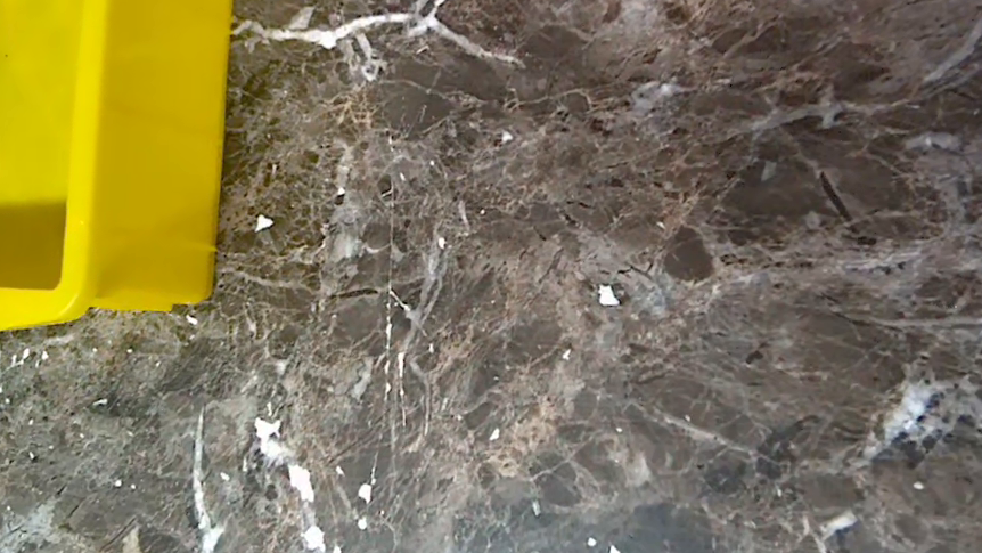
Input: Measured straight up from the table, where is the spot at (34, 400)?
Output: Approx. 0.0 cm
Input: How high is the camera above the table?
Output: Approx. 26.2 cm
